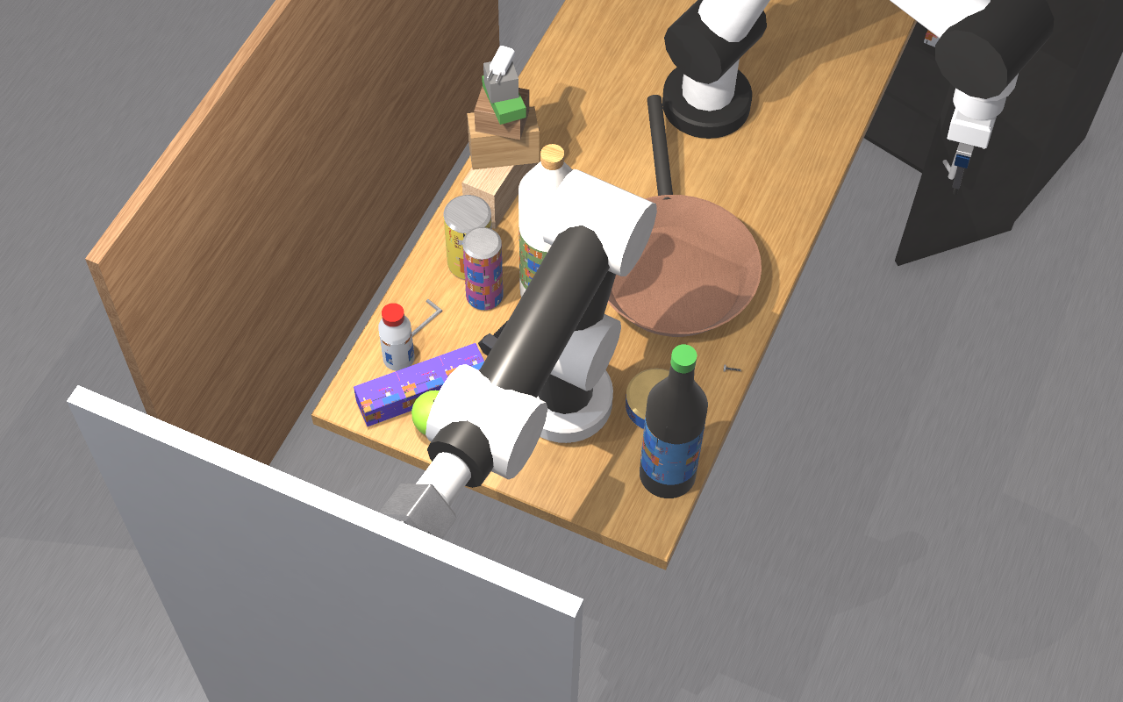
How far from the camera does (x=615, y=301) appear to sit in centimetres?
238.4

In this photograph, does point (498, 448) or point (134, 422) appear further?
point (498, 448)

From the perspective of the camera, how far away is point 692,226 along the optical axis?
2457mm

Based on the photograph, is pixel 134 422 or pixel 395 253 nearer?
pixel 134 422

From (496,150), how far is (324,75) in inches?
15.68

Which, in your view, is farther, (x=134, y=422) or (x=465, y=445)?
(x=465, y=445)

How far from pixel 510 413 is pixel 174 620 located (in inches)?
21.23

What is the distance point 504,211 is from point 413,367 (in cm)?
31.0

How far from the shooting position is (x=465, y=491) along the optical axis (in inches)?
118.54

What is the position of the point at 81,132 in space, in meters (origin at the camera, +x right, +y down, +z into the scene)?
(-0.980, -0.445, 3.432)

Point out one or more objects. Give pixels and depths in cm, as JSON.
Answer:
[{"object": "hex key", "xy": [430, 318], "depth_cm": 237.1}, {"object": "block", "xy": [504, 146], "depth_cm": 238.1}]

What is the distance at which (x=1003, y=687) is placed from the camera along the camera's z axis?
2.829 m

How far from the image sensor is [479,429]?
1916mm

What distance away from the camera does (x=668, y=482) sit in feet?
7.188

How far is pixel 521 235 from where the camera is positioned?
7.423 ft

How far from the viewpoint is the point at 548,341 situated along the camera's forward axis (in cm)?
197.6

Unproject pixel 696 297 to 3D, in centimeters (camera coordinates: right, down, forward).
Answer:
(19.2, -7.7, 239.6)

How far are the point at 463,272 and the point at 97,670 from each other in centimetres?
100.9
